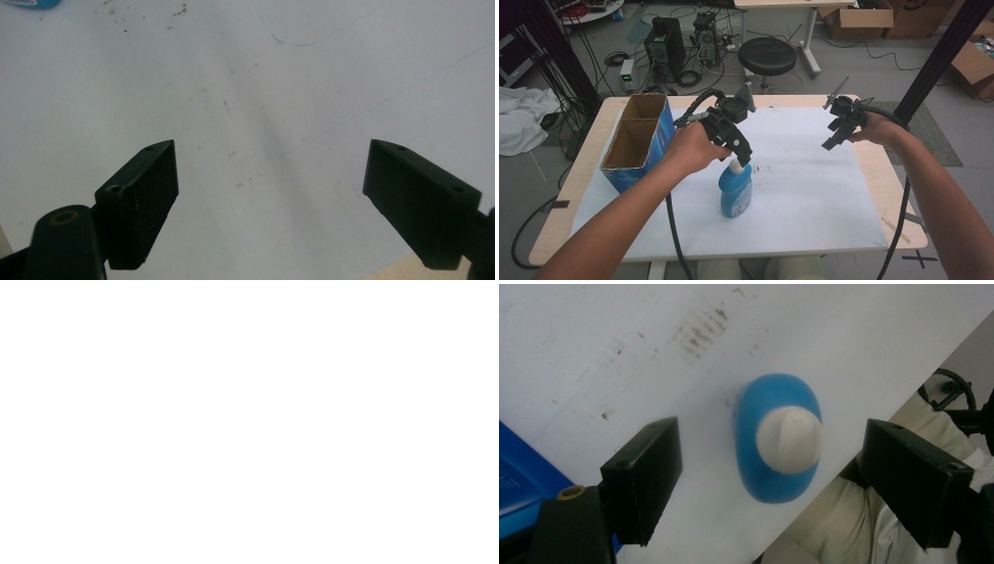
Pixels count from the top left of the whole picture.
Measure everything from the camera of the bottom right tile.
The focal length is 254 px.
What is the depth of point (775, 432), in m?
0.113
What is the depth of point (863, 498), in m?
0.463
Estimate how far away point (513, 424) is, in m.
0.287
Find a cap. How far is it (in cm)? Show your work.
Position in the image: (789, 438)
Edges: (757, 439), (821, 439)
Size in pixels = 821 − 757 = 64 px
Actual size ≈ 2.9 cm
Depth = focal length × actual size / size in pixels = 254 × 2.9 / 64 = 11.5 cm
